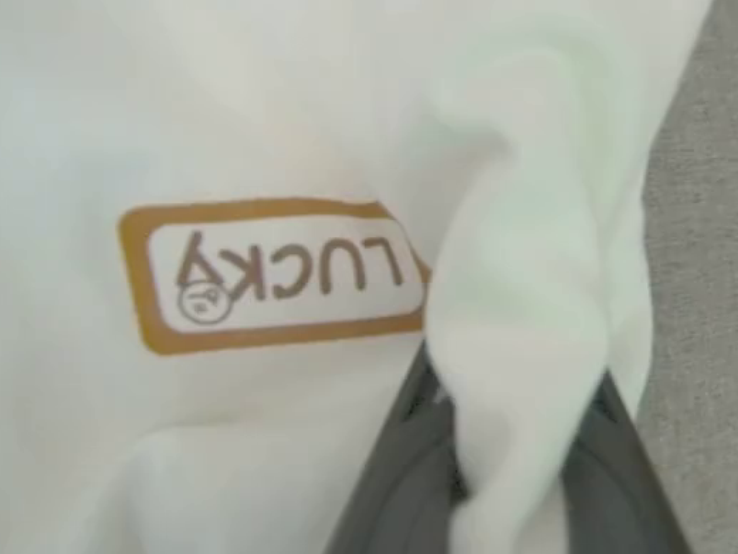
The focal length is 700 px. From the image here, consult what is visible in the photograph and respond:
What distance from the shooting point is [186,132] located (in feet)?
0.426

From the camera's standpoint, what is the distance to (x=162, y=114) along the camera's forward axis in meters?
0.130

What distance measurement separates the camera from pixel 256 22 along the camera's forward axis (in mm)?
130

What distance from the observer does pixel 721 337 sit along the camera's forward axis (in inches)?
7.85

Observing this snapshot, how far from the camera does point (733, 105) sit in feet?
0.657

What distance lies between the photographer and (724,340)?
0.654 feet

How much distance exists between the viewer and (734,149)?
7.87 inches
